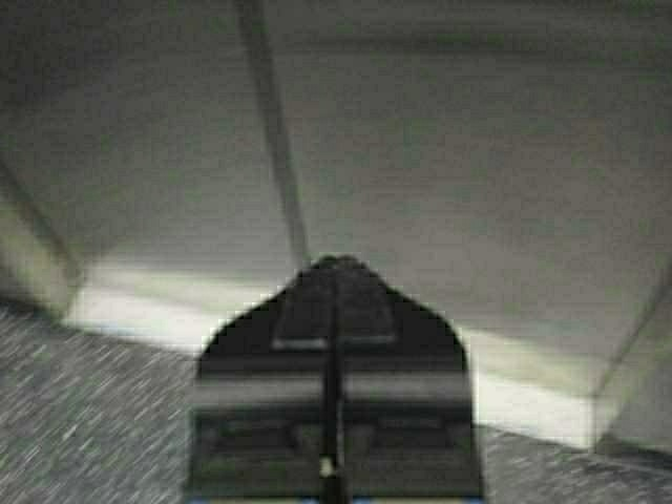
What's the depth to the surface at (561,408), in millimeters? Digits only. 996
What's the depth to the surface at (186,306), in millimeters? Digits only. 1219
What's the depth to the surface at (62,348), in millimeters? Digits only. 1221
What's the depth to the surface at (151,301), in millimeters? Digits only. 1242
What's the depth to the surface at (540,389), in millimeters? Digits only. 1017
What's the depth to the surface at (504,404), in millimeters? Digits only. 1014
